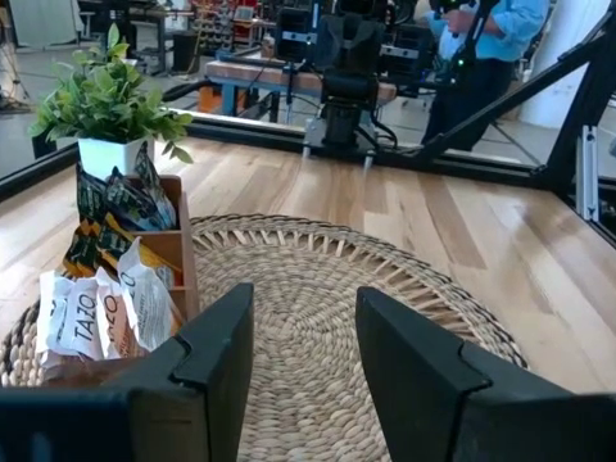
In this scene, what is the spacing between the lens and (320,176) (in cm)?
62.6

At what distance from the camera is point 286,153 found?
2.331 feet

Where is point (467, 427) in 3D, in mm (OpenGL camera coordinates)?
(23, -28, -61)

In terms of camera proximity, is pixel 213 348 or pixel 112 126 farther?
pixel 112 126

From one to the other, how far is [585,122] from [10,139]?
3.562 metres

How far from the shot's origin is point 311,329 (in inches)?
12.59

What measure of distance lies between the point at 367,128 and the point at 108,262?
1.808 feet

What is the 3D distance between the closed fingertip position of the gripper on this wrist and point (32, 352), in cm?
25.3

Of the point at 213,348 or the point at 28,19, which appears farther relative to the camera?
the point at 28,19

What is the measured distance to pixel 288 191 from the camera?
565 millimetres

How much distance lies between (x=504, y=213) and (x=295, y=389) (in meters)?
0.437

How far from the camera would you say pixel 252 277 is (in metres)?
0.367

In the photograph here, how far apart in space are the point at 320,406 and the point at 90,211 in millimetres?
228

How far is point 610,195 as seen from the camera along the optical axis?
686 millimetres

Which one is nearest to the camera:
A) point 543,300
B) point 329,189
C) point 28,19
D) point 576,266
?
point 543,300

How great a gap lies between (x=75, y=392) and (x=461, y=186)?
2.253ft

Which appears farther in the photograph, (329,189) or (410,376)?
(329,189)

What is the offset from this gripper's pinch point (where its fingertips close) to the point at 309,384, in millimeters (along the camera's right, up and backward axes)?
(-1, -82, -165)

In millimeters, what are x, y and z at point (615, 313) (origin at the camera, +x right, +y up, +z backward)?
(281, -76, -401)

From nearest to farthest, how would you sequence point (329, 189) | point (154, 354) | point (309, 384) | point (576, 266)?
point (154, 354) → point (309, 384) → point (576, 266) → point (329, 189)

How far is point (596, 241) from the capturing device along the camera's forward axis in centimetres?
54.1

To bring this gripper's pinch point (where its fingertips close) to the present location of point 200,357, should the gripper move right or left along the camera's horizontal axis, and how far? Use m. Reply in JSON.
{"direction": "left", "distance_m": 0.019}

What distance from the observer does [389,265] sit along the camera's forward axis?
41.2 cm

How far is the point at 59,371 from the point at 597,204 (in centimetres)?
69.7

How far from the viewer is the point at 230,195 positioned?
1.760ft

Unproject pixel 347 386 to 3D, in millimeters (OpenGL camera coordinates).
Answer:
(25, -104, -278)

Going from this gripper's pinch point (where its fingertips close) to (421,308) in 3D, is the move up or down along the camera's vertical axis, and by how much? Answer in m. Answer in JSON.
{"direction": "down", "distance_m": 0.046}
